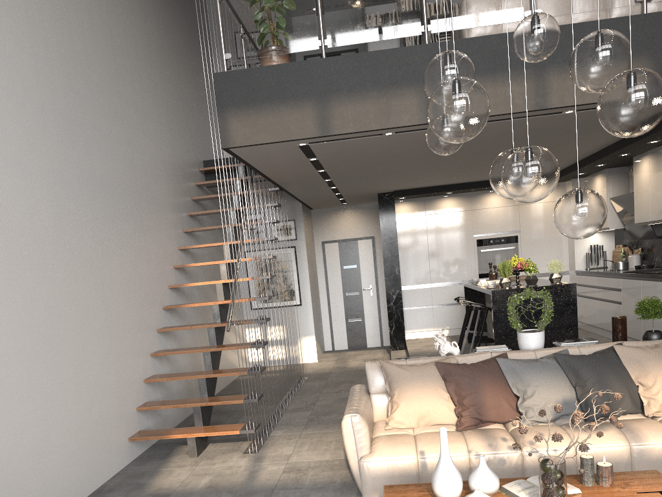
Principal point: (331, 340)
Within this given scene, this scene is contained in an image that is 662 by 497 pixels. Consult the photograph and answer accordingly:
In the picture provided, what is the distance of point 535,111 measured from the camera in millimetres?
4508

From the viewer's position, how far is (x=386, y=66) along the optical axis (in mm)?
4510

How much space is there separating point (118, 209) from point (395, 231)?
4.77m

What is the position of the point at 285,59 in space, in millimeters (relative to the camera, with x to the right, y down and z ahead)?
(-396, -2440, 4922)

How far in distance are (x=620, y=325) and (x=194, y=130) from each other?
602cm

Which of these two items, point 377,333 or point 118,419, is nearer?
point 118,419

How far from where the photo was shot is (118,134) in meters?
5.48

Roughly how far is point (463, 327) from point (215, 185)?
4105 millimetres

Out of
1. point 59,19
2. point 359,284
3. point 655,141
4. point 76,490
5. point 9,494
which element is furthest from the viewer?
point 359,284

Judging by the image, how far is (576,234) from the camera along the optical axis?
105 inches

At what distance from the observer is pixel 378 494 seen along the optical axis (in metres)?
3.66

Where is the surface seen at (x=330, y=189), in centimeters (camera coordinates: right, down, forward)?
(-1, -212, 796)

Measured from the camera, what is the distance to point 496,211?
9.12 metres

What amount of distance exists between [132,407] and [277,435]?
1386 millimetres

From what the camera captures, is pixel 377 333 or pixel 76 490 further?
pixel 377 333

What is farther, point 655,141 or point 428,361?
point 655,141

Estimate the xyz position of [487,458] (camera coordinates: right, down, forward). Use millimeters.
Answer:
(986, 740, 3559)

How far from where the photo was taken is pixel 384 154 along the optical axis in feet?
18.8

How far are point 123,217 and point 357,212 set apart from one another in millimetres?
5650

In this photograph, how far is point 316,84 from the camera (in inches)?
180

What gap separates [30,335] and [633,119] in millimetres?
3734

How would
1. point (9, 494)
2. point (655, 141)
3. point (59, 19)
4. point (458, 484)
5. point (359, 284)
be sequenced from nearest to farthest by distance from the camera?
point (458, 484), point (9, 494), point (59, 19), point (655, 141), point (359, 284)

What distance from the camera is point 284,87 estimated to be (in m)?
4.61
